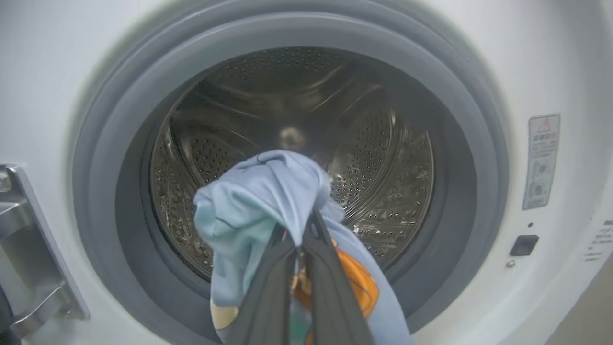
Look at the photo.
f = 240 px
Input: Give the depth of the spot at pixel x=431, y=28 relative to the camera. Measure in mm. Roughly is fine. Number only.
Output: 139
Input: in the picture how much farther away the grey gasket at x=479, y=144 is than the spot at pixel x=98, y=135
Measure in mm. Roughly is fine. Number only.
Output: 37
Input: The spot at pixel x=120, y=265 or the spot at pixel x=139, y=95, which one's closer?
Output: spot at pixel x=139, y=95
Input: What's the depth of the spot at pixel x=110, y=238 in this frame (mm)? Roughly is fine. Number only.
Output: 171
Input: Say the depth of the spot at pixel x=564, y=161. Measure in mm. Roughly is fine. Number only.
Output: 181
